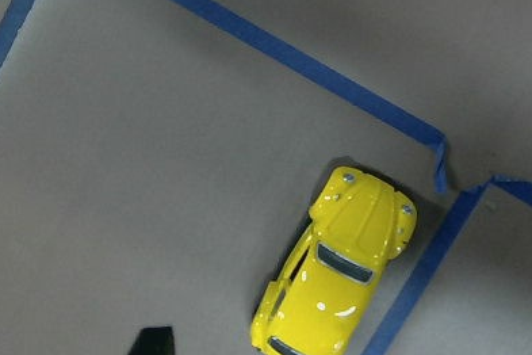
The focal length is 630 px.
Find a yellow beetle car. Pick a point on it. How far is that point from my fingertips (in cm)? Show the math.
Where the fingertips would meet: at (368, 333), depth ≈ 16.0 cm
Yellow beetle car: at (312, 308), depth ≈ 29.0 cm
Forward = object depth − fingertip depth = 29.0 − 16.0 = 13.0 cm
Right of the fingertips ≈ -1.7 cm
Down from the fingertips ≈ 3.6 cm
Total distance = √(forward² + right² + down²) = √(13.0² + (-1.7)² + 3.6²) = 13.6 cm
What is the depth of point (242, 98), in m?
0.32
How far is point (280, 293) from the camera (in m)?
0.30
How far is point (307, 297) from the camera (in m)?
0.29
